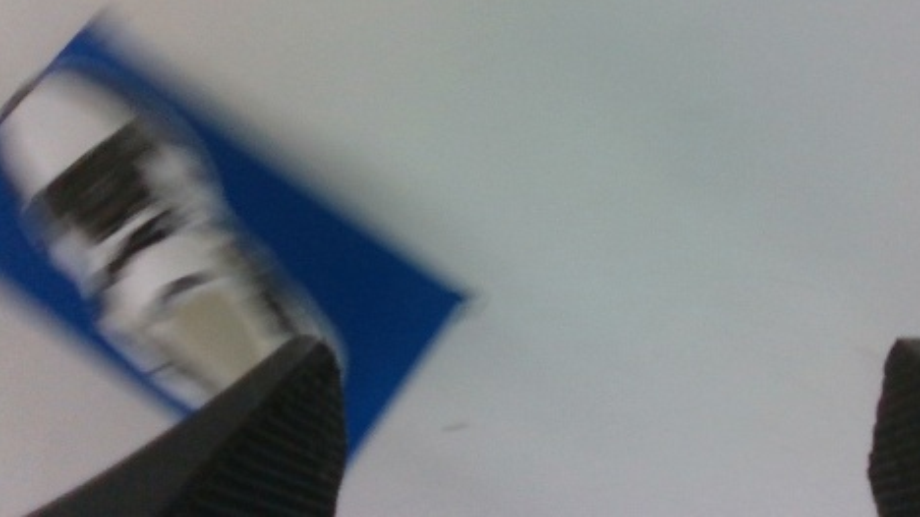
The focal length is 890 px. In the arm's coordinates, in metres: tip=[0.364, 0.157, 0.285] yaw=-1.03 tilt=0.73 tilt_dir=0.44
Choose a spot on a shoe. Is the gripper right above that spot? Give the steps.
Shoe: at (142, 234)
Where the gripper would land: (522, 471)
Error right in the image ≈ -0.133 m
Error up in the image ≈ 0.072 m
Image right, in the arm's axes = (cos(yaw), sin(yaw)) = (cos(-1.03), sin(-1.03)) = (0.515, -0.857)
Image up, in the arm's axes = (-sin(yaw), cos(yaw)) = (0.857, 0.515)
Move = error right · image right + error up · image up = -0.133 · (0.515, -0.857) + 0.072 · (0.857, 0.515) = (-0.007, 0.151) m
Target = tip + move = (0.364, 0.157) + (-0.007, 0.151) = (0.357, 0.308) m
Distance to move = √((-0.007)² + 0.151²) = 0.151 m
Lined up (within 0.02 m)? 0.151 ≥ 0.02, so no
